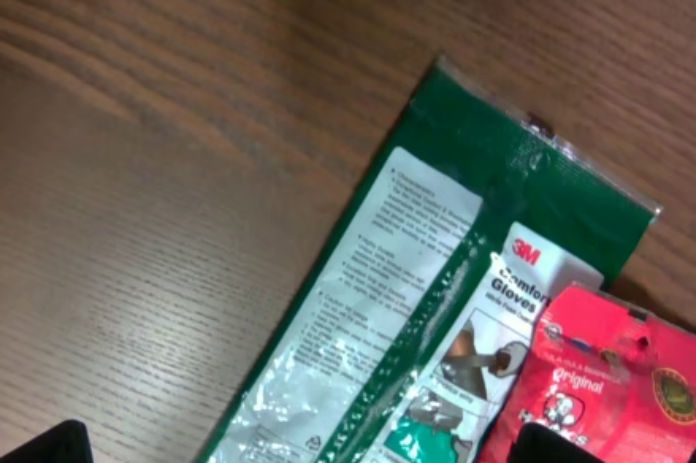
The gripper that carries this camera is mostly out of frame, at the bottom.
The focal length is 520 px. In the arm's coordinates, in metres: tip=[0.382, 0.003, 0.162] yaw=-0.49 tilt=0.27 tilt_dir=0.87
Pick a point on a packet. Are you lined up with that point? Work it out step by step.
Packet: at (485, 221)
Where the gripper would land: (275, 270)
Error right in the image ≈ 0.102 m
Error up in the image ≈ 0.027 m
Image right, in the arm's axes = (cos(yaw), sin(yaw)) = (cos(-0.49), sin(-0.49)) = (0.882, -0.471)
Image up, in the arm's axes = (-sin(yaw), cos(yaw)) = (0.471, 0.882)
Move = error right × image right + error up × image up = 0.102 × (0.882, -0.471) + 0.027 × (0.471, 0.882) = (0.103, -0.024) m
New position = tip + move = (0.382, 0.003) + (0.103, -0.024) = (0.485, -0.021) m
Length of the move = √(0.103² + (-0.024)²) = 0.106 m
Lined up (within 0.02 m)? 0.106 ≥ 0.02, so no
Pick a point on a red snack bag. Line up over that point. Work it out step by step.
Red snack bag: at (622, 384)
Where the gripper would land: (275, 270)
Error right in the image ≈ 0.169 m
Error up in the image ≈ -0.051 m
Image right, in the arm's axes = (cos(yaw), sin(yaw)) = (cos(-0.49), sin(-0.49)) = (0.882, -0.471)
Image up, in the arm's axes = (-sin(yaw), cos(yaw)) = (0.471, 0.882)
Move = error right × image right + error up × image up = 0.169 × (0.882, -0.471) + (-0.051) × (0.471, 0.882) = (0.125, -0.125) m
New position = tip + move = (0.382, 0.003) + (0.125, -0.125) = (0.507, -0.122) m
Length of the move = √(0.125² + (-0.125)²) = 0.177 m
Lined up already (within 0.02 m)? 0.177 ≥ 0.02, so no
